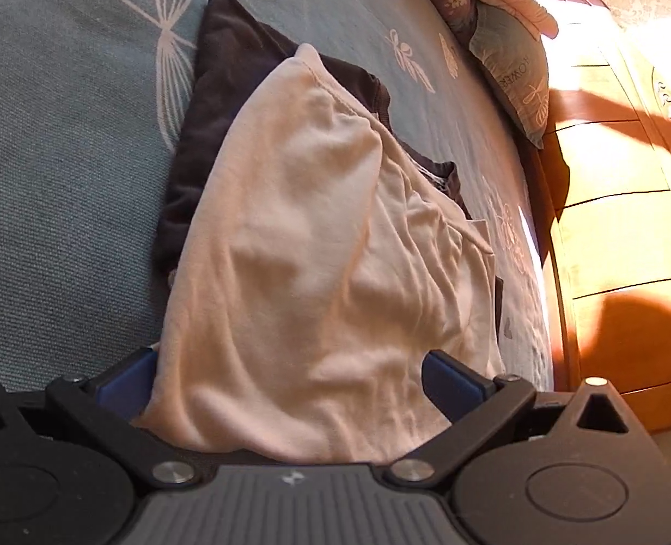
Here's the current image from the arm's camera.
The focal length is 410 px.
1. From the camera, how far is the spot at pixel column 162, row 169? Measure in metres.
0.164 metres
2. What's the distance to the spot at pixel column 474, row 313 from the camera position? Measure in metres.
0.401 metres
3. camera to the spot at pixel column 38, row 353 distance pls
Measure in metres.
0.110 metres
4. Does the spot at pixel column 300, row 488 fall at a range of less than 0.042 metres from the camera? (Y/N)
N
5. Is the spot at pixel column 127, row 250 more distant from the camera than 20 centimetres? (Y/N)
N
